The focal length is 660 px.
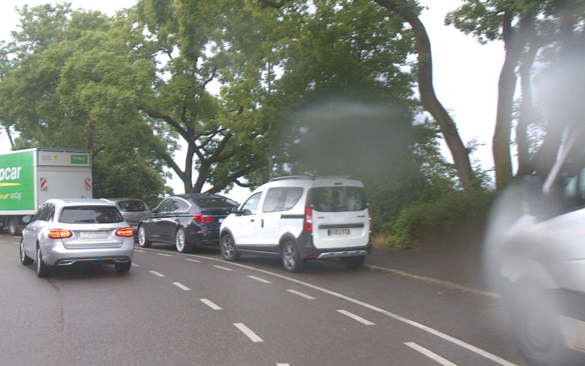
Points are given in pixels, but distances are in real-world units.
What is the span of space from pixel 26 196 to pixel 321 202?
18.2 m

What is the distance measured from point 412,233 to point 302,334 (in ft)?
30.2

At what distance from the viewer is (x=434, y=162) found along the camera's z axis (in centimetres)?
1877

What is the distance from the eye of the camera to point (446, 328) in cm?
759

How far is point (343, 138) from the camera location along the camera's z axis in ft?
68.1

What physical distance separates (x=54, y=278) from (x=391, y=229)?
915 centimetres

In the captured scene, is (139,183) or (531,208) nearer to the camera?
(531,208)

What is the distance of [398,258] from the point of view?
14531 millimetres

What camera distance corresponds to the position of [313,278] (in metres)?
12.3

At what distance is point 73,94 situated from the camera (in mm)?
25301

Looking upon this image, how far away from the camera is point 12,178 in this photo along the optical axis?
90.4 feet

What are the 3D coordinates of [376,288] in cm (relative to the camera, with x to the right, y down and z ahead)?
(138, 167, 1101)

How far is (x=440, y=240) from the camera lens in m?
14.6

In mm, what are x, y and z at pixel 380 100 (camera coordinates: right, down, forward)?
(3046, -2703, 23000)

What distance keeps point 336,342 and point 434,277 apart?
17.1 ft

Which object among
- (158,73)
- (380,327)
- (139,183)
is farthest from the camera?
(139,183)

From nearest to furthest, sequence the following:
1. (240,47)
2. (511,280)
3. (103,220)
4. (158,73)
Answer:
(511,280)
(103,220)
(158,73)
(240,47)

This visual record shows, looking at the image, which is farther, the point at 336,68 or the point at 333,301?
the point at 336,68

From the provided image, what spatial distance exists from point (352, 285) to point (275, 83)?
14.1 meters

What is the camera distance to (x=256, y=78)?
21.2m

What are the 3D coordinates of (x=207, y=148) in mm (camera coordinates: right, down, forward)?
(-4491, -1723, 34874)

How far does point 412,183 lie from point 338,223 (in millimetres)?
6772
